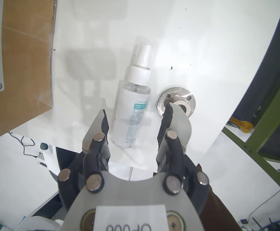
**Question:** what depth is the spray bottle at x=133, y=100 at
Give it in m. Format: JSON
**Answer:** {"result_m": 0.129}

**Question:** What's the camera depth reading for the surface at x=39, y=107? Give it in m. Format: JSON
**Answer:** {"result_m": 0.153}

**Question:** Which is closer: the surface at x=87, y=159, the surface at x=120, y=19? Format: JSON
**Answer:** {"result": "surface at x=87, y=159"}

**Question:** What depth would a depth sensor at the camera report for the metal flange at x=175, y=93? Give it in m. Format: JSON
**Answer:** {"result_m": 0.153}

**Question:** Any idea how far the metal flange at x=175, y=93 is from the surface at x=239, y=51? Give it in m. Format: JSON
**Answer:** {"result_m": 0.101}

